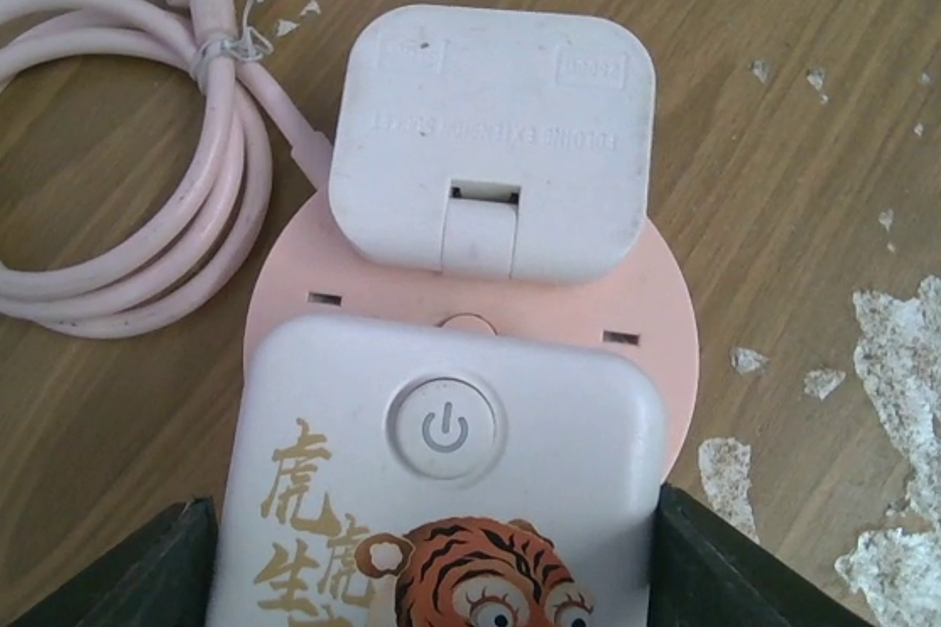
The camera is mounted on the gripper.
- In terms of actual size, which is smaller: the white plug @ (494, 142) or the power button?
A) the white plug B) the power button
- B)
- Toward which side of the frame must the pink round socket be moved to get to the white plug? Select left or right.
A) left B) right
- A)
- In the photo, is the pink round socket further right or further left than the power button?
A) left B) right
- B)
- In comparison to the power button, how is the pink round socket placed relative to the camera: closer or farther?
A) farther B) closer
- A)
- When the power button is moved to the white plug, is the motion up or down in the image?
A) up B) down
- A)
